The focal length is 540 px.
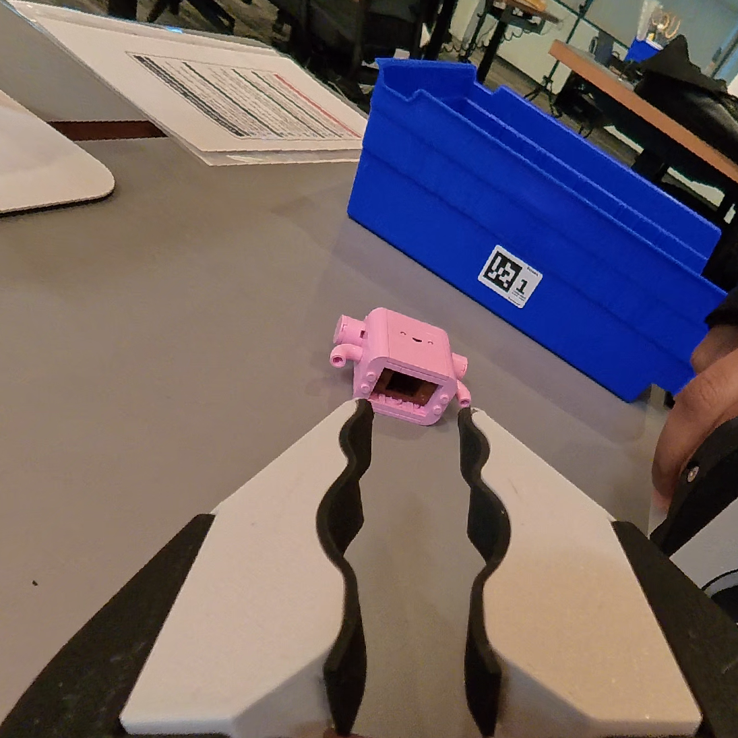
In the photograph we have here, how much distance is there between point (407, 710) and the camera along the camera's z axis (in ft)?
0.551

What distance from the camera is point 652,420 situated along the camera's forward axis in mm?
398

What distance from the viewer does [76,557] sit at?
175 millimetres

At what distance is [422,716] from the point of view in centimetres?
16.8

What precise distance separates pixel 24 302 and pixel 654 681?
27.2cm

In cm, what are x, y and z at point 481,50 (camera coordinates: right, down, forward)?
(106.6, -273.7, 535.4)

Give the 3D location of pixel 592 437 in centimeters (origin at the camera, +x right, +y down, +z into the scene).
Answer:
(15.2, 4.8, 34.7)

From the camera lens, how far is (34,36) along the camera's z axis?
1.521 ft

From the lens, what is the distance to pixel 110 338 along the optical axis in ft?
0.841

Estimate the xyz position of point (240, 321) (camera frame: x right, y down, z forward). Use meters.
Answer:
(-0.064, -0.020, 0.300)

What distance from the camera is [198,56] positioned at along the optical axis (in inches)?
22.63

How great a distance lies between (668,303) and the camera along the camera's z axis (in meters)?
0.353

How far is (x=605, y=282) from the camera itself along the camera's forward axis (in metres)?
0.370
